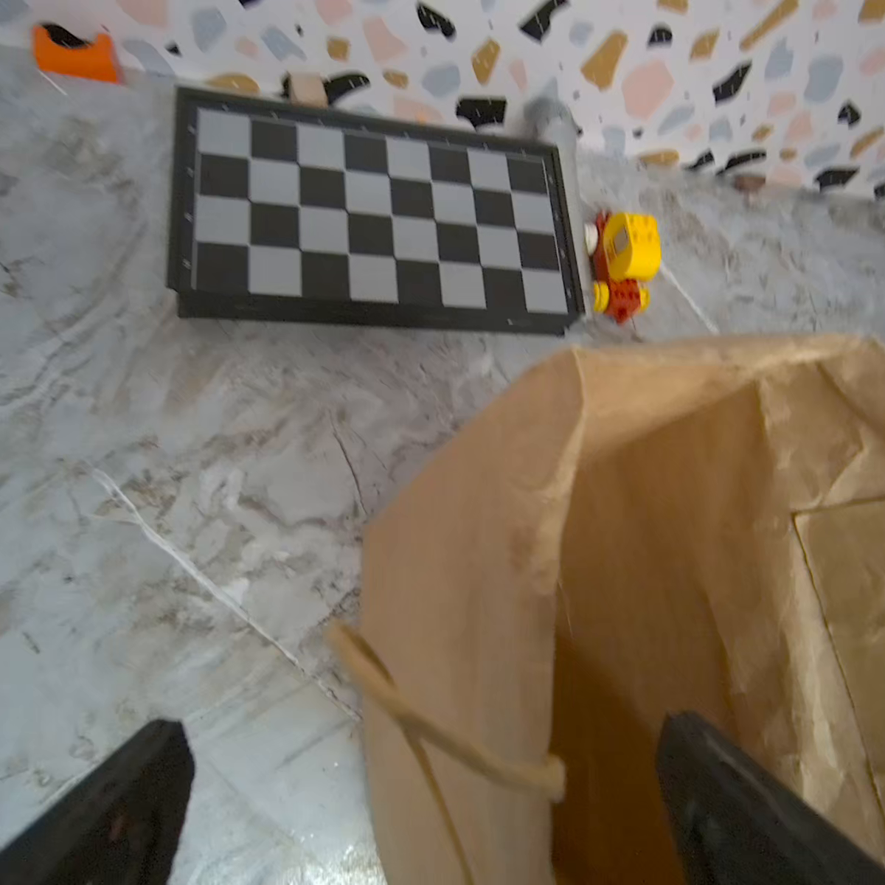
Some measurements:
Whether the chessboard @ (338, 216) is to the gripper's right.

nope

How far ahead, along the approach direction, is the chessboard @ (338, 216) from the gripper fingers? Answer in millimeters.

396

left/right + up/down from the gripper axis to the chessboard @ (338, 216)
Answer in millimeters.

74 left / 70 up

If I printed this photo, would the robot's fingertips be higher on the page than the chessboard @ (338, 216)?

nope

